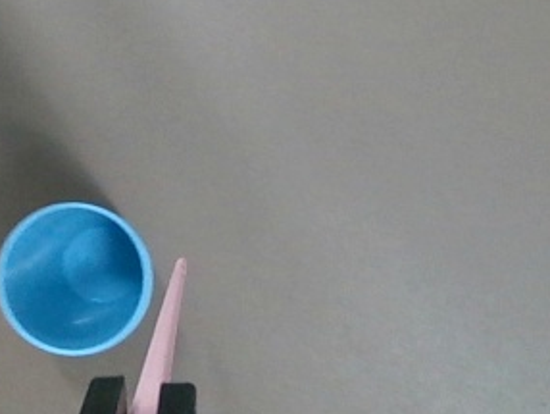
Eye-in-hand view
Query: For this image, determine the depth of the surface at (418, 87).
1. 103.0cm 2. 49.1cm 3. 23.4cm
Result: 2
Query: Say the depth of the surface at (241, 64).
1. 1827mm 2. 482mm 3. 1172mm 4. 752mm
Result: 2
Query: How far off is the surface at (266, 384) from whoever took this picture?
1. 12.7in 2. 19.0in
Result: 2
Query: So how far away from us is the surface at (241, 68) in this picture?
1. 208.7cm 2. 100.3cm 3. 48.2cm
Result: 3
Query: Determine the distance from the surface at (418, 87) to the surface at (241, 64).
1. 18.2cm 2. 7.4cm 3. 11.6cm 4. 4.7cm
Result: 3
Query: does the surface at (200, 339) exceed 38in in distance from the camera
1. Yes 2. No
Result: 2
